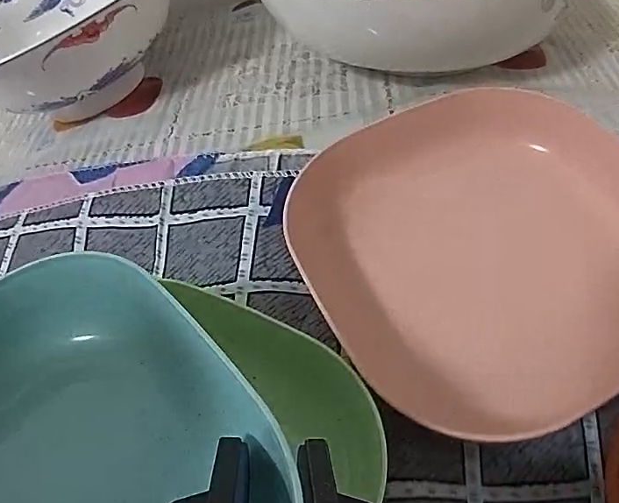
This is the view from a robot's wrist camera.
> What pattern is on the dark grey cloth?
It has a grid of pale lines that form squares.
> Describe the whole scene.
Three rounded-square plates in teal, green and pink sit on a dark checked cloth, with the teal one overlapping the green one. Behind them are two white dishes, one decorated with coloured designs, on a pale patterned covering. Black gripper fingers show at the bottom edge.
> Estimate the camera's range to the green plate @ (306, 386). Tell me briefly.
It's 15.6 cm away.
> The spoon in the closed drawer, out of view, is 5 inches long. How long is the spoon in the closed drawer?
5 inches
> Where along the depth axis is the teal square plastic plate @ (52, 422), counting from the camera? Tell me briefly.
I'd estimate 14.9 cm.
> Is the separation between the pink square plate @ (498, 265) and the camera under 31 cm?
Yes.
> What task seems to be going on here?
Handling or stacking dishes
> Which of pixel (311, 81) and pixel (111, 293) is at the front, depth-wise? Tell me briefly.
Pixel (111, 293), it seems.
